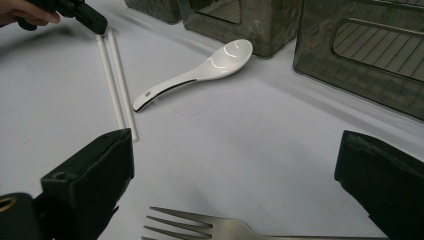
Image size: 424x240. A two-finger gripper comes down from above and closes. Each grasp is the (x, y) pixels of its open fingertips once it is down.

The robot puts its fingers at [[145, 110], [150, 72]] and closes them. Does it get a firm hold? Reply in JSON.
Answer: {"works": false, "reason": "slips"}

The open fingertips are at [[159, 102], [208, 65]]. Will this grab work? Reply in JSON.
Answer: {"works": false, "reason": "too_narrow"}

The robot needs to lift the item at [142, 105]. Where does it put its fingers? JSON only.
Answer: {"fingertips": [[188, 69], [200, 92]]}

